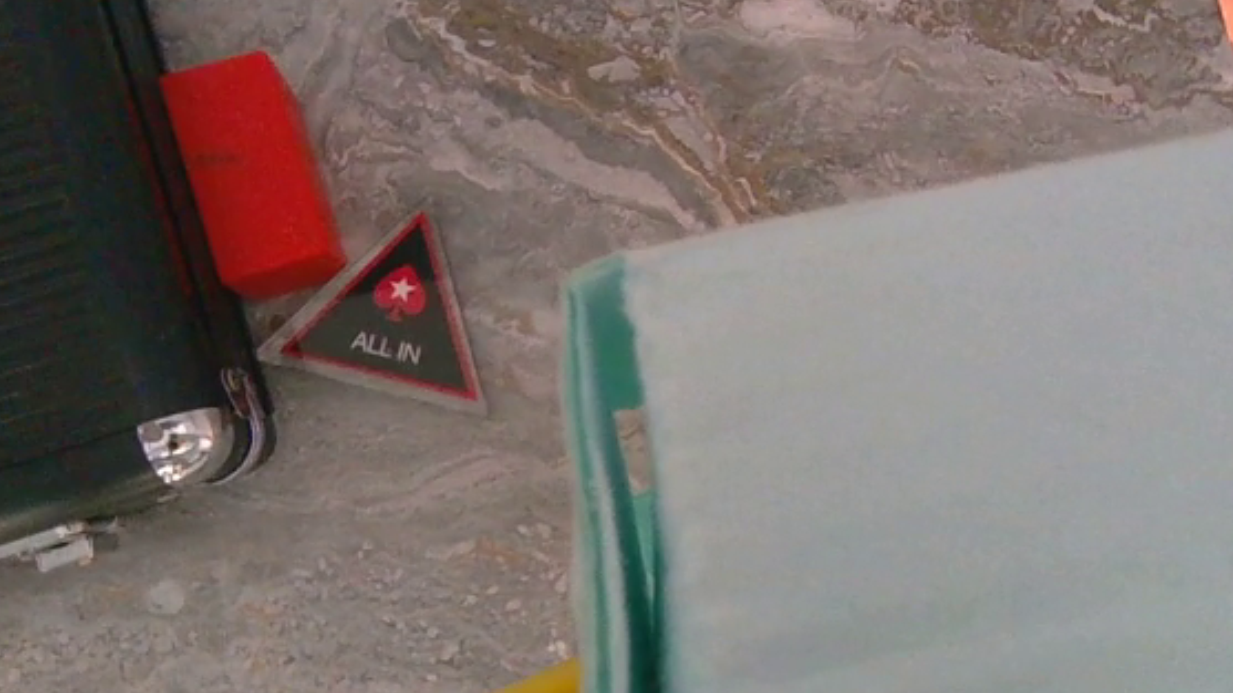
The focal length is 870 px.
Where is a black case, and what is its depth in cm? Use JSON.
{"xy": [49, 176], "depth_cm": 19.2}
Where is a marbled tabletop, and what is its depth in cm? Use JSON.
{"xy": [824, 43], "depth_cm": 28.8}
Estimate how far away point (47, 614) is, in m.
0.245
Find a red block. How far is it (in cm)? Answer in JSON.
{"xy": [251, 173], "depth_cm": 23.3}
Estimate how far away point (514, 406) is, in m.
0.266
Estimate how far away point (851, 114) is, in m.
0.287
